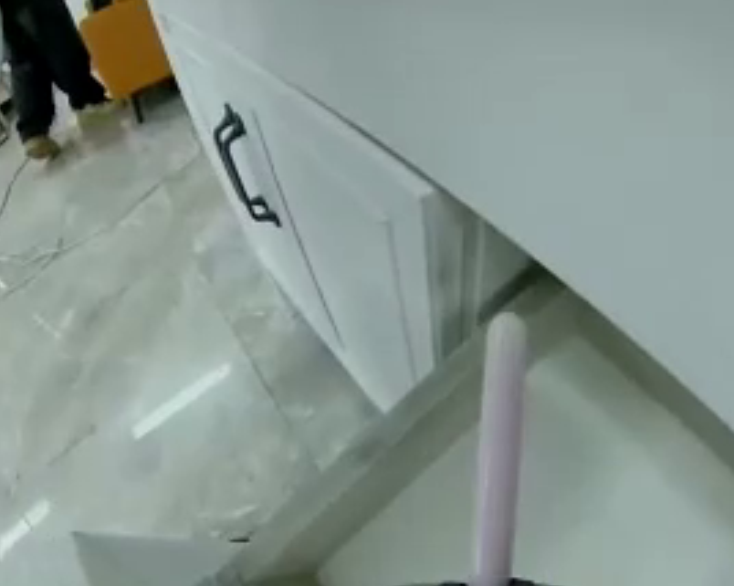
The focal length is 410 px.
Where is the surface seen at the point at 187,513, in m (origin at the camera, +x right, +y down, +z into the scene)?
(-0.391, 0.424, 0.785)

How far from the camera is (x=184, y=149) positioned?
1.633 m

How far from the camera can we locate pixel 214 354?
3.115 feet

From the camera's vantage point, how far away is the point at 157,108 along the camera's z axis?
2.006 metres

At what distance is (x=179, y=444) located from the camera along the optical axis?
0.860m

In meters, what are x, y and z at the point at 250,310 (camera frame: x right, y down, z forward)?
(-0.269, 0.036, 0.996)

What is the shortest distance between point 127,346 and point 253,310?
0.346 meters

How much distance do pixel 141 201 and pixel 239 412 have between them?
959 millimetres

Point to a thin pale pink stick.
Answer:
(502, 466)

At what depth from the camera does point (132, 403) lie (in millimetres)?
929

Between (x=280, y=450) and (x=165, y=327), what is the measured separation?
0.449 meters

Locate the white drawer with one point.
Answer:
[631,497]

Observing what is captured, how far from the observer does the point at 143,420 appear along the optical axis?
2.956 feet

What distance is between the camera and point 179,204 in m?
1.370

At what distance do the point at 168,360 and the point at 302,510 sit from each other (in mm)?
915

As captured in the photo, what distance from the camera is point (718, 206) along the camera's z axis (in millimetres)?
57
